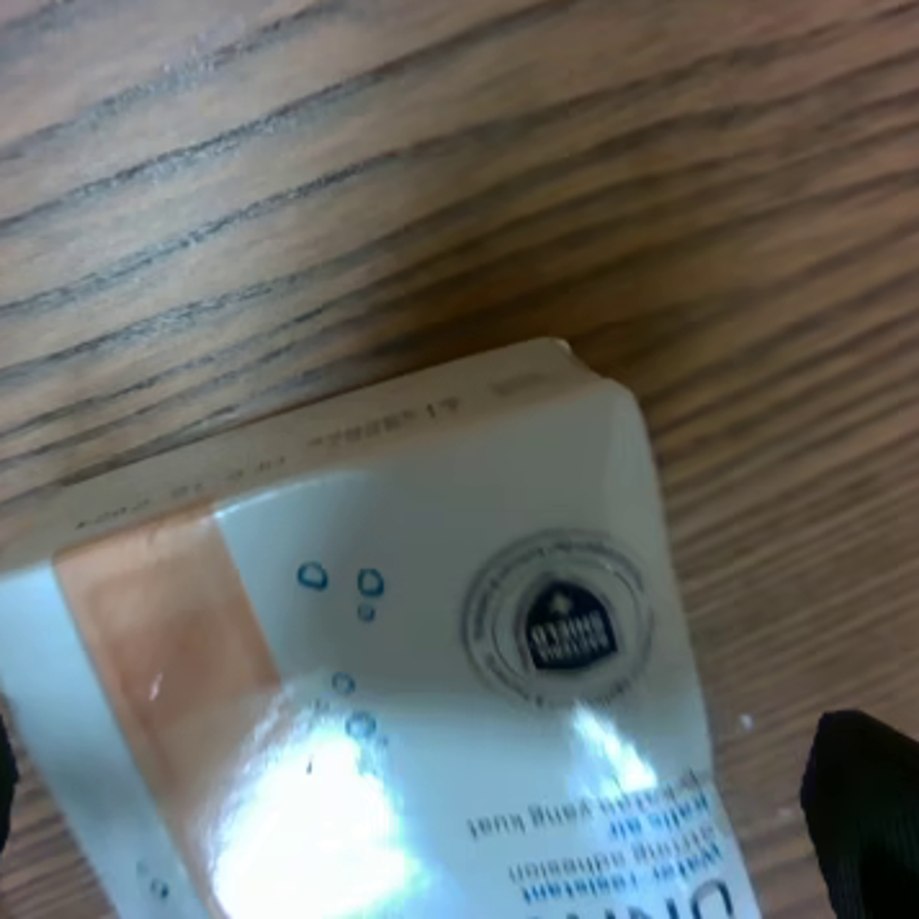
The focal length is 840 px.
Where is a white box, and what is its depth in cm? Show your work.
Position in the image: (328, 637)
Endpoints: (40, 769), (680, 620)
Size in pixels = √((680 − 40)² + (769 − 620)²) = 657 px
Physical size ≈ 7.6 cm
Depth = focal length × physical size ÷ size in pixels = 840 × 7.6 ÷ 657 = 9.7 cm
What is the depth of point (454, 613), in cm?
9.2
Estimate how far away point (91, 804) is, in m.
0.10
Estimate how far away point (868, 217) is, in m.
0.12
